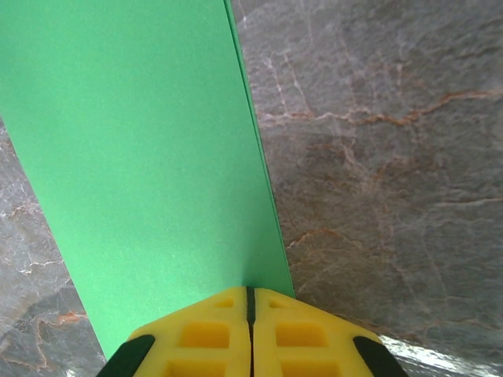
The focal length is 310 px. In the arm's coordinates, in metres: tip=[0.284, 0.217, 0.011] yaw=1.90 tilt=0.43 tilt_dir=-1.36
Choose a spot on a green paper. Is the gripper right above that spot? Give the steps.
Green paper: at (126, 107)
Where the gripper would land: (255, 301)
Error right in the image: about -0.038 m
Error up in the image: about 0.055 m
Image right, in the arm's axes = (cos(yaw), sin(yaw)) = (cos(1.90), sin(1.90)) = (-0.323, 0.946)
Image up, in the arm's axes = (-sin(yaw), cos(yaw)) = (-0.946, -0.323)
Move = error right * image right + error up * image up = -0.038 * (-0.323, 0.946) + 0.055 * (-0.946, -0.323) = (-0.040, -0.054) m
Goal = tip + move = (0.284, 0.217) + (-0.040, -0.054) = (0.244, 0.163) m
Length of the move = sqrt((-0.040)^2 + (-0.054)^2) = 0.067 m
Lined up (within 0.02 m)? 0.067 >= 0.02, so no
